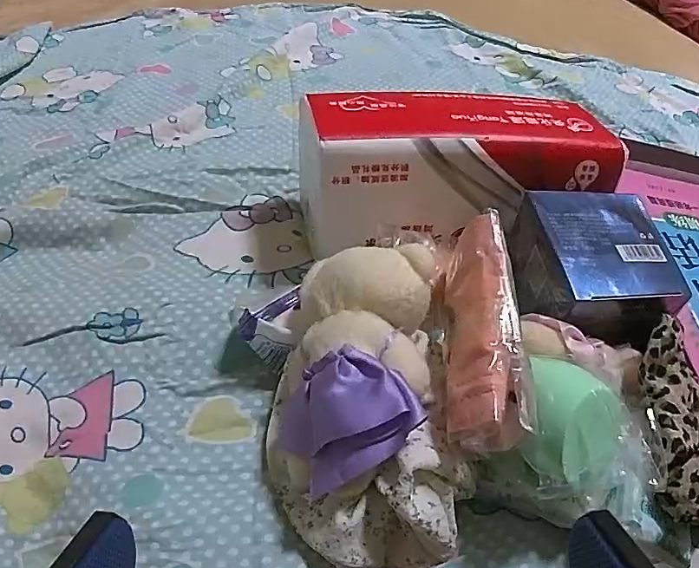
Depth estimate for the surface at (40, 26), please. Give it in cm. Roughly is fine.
50cm.
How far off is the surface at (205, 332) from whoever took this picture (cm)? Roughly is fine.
25cm.
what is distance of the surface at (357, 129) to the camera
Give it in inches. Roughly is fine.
10in.
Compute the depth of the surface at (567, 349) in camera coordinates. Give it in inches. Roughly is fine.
8in.
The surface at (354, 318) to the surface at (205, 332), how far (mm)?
91mm.
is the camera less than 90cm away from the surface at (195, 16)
Yes.
